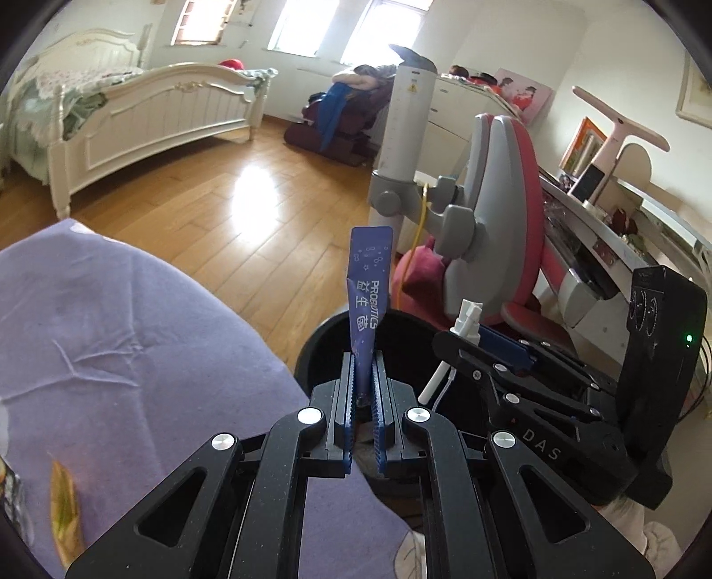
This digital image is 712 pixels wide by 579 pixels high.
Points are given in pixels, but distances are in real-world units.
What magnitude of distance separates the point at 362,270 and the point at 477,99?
198.5 centimetres

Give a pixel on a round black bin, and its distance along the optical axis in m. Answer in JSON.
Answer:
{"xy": [321, 339], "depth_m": 0.341}

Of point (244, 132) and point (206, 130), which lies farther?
point (244, 132)

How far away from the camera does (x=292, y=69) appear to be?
2266 millimetres

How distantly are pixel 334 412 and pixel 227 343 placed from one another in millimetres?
109

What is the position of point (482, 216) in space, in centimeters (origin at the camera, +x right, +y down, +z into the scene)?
(21.4, -14.0, 42.7)

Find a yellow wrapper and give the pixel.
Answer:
(65, 503)

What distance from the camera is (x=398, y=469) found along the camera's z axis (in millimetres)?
66

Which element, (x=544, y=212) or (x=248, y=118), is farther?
(x=248, y=118)

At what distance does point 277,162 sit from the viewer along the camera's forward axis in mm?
1812

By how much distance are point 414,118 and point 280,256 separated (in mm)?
816

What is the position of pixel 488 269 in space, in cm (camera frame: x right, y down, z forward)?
(21.4, -4.6, 41.6)

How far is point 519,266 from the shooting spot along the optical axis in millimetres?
361

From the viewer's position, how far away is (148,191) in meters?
1.07

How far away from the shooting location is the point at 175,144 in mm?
1250

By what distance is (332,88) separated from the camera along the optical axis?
1.85 metres

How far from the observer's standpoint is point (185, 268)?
0.86m

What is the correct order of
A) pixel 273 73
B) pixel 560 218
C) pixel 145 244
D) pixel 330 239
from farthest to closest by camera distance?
pixel 273 73 > pixel 330 239 > pixel 145 244 > pixel 560 218

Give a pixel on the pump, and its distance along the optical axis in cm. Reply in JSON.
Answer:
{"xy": [465, 319], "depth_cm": 16.1}

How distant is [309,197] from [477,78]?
171.0cm
